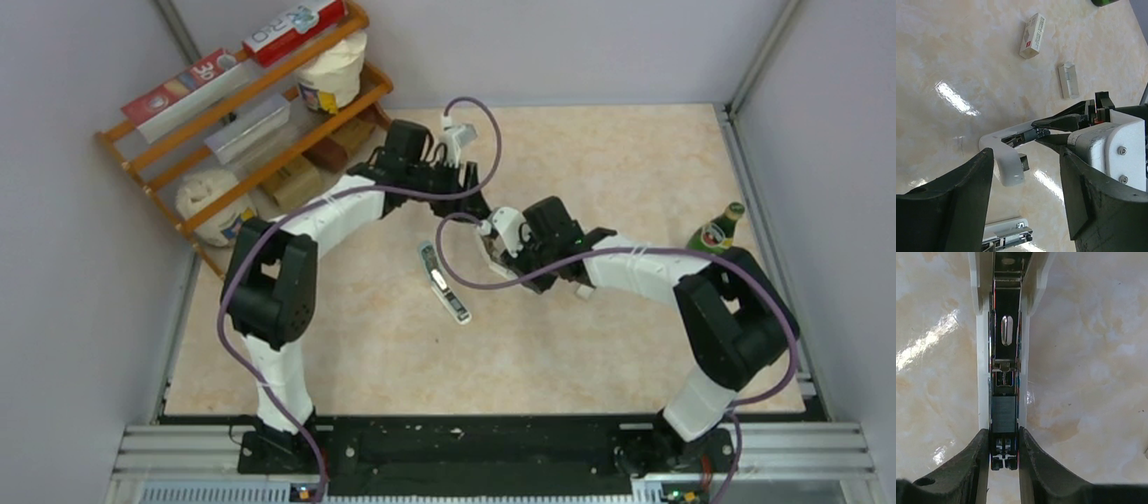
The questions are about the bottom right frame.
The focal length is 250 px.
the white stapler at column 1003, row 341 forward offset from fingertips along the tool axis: 1.2 cm
